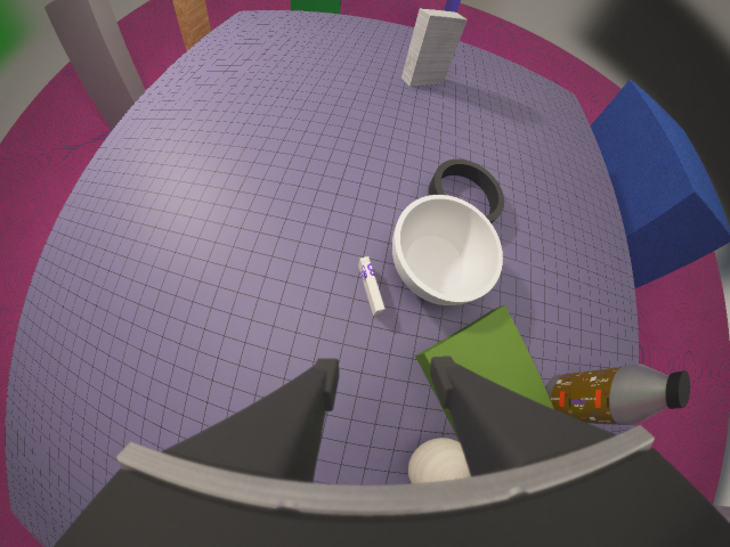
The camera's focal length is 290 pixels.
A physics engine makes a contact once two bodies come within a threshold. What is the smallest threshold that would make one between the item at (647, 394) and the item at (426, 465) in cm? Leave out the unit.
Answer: 12
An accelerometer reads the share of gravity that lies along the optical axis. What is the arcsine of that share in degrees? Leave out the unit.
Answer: 69
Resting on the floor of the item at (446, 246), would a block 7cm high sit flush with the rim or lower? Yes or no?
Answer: No.
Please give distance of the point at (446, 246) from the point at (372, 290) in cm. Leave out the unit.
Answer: 10
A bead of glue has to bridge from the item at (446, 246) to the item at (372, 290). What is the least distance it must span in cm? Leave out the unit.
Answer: 2
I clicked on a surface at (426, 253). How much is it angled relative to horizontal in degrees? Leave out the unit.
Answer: 0
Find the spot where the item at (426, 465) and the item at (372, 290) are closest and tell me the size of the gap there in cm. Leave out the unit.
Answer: 13
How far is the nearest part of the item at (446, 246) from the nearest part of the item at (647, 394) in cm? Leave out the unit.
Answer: 14
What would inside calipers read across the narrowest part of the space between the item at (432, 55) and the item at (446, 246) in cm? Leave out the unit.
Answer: 27
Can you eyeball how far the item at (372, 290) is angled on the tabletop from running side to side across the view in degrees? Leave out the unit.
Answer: 74
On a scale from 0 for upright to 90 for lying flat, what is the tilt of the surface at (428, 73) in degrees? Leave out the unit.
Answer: 0
